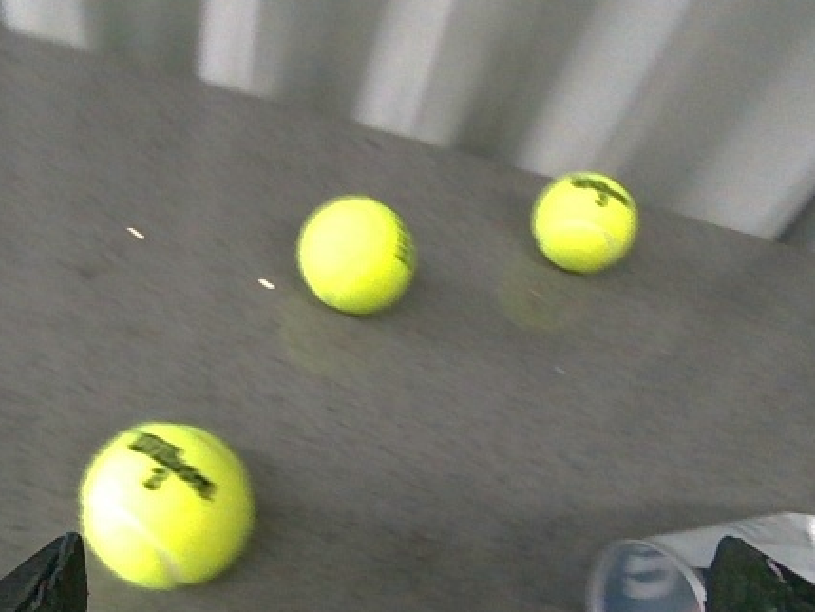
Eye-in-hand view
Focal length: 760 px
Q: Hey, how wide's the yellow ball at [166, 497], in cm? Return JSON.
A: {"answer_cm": 6.9}
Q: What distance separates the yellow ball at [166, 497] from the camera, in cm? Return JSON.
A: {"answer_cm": 29.0}
